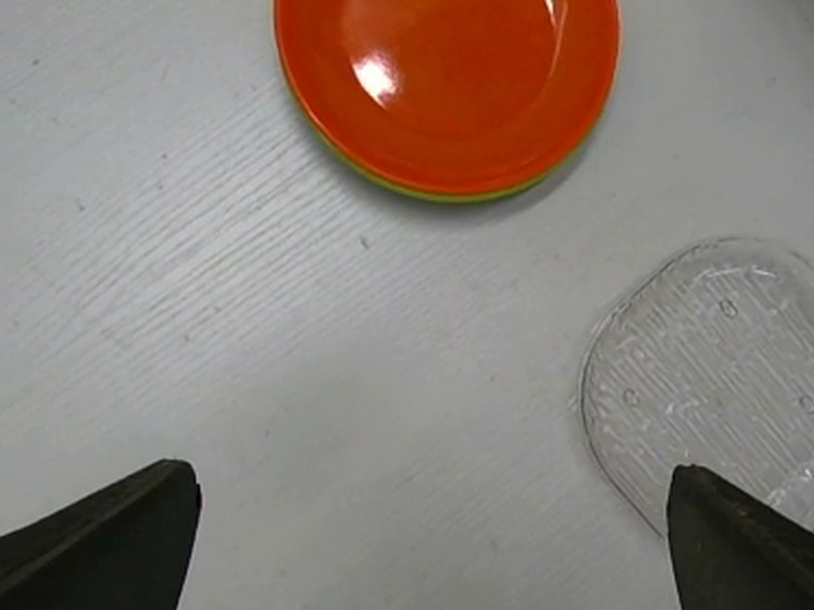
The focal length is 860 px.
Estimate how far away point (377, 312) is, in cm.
39.1
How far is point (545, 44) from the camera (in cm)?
38.9
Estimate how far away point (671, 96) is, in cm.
41.1
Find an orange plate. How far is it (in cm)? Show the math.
Location: (447, 18)
Edges: (275, 27), (617, 27)
Span in the image = 617 - 275 = 342 px
True span ≈ 15.1 cm
Distance = focal length · true span / span in the image = 860 · 15.1 / 342 = 38.0 cm
